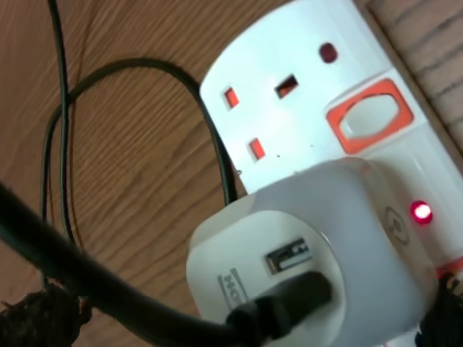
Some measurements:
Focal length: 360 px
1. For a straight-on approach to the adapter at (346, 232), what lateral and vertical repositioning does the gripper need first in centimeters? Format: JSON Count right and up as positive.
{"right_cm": 2.0, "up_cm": 2.7}
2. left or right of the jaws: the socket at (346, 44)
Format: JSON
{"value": "right"}
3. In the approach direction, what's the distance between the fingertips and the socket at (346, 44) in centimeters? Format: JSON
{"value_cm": 4.4}
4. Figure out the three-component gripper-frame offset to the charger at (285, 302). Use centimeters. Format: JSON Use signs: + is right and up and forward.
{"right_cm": 0.6, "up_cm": 2.1, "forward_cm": -2.0}
